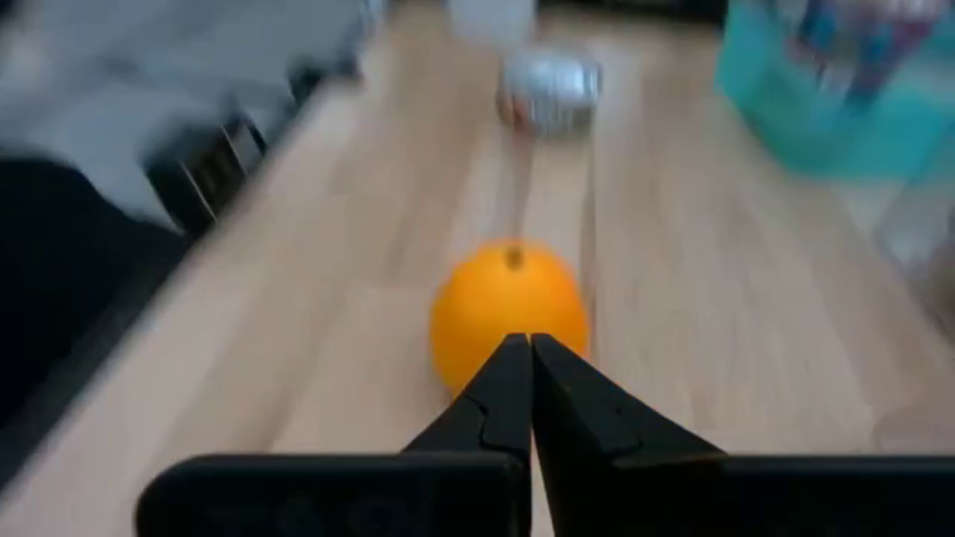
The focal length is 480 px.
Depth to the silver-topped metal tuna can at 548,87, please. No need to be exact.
37 cm
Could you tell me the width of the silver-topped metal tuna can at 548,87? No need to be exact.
8 cm
